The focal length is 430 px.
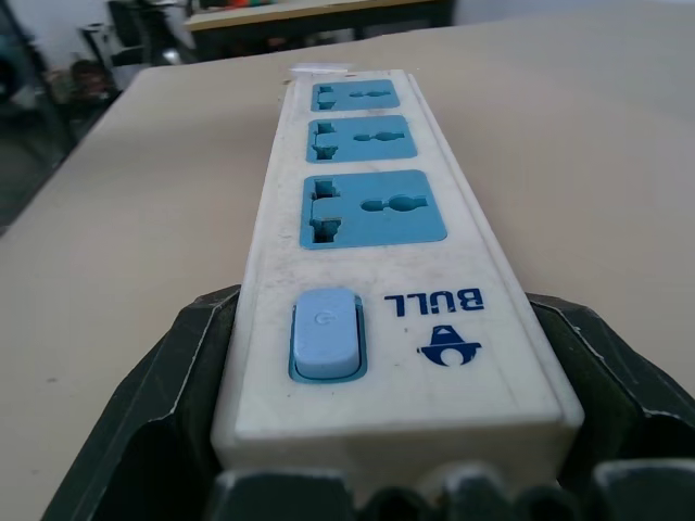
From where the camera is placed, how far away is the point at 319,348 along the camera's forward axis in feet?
0.224

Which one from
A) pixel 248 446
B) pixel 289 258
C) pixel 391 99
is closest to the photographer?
pixel 248 446

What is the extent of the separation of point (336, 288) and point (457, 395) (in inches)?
1.19

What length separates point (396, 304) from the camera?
0.258 ft

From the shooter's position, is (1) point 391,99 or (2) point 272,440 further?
(1) point 391,99

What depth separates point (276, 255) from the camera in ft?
0.303

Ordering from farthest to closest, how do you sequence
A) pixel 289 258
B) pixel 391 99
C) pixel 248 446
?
1. pixel 391 99
2. pixel 289 258
3. pixel 248 446

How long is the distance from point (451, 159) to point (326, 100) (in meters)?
0.066

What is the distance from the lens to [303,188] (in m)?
0.117

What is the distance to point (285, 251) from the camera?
0.307 feet

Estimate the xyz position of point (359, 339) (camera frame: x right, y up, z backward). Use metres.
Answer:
(0.003, -0.014, -0.073)

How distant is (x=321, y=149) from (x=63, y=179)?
24.2 centimetres

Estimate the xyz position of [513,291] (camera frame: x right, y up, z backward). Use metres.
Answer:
(0.031, -0.006, -0.079)

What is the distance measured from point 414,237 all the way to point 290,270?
2.8 centimetres

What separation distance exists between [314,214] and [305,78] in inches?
4.51

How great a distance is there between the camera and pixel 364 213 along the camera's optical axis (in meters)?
0.105

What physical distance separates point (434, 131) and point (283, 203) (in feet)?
0.208

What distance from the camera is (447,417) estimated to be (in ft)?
0.206

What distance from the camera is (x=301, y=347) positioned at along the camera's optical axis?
0.225 ft

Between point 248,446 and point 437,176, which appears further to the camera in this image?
point 437,176

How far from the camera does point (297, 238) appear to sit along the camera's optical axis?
9.8 cm

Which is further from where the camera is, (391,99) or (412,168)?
(391,99)

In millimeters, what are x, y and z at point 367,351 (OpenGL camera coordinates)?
(4, -15, -71)
